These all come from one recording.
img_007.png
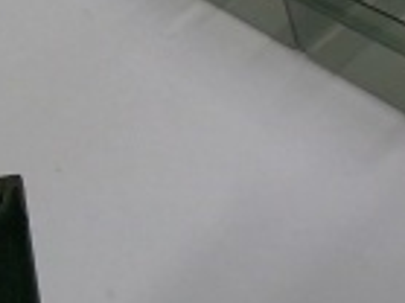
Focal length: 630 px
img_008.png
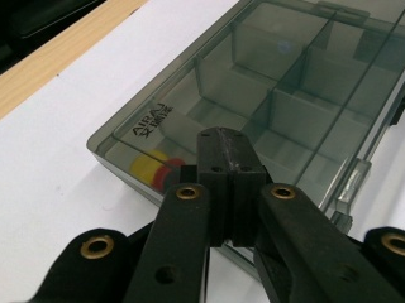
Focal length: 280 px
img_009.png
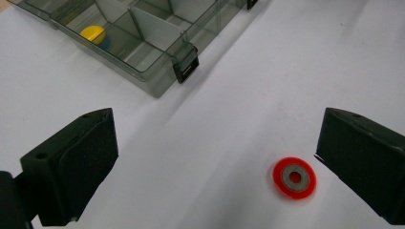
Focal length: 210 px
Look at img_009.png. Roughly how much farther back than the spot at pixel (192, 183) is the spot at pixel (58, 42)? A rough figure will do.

85 mm.

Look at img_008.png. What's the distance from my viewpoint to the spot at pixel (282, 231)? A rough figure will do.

The spot at pixel (282, 231) sits about 62 mm away.

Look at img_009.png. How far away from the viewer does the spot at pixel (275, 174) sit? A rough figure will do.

145 mm or so.

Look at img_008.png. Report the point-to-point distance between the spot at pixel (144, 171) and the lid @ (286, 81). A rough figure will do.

~114 mm

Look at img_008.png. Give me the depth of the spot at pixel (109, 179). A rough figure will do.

The camera is 204 mm from the spot at pixel (109, 179).

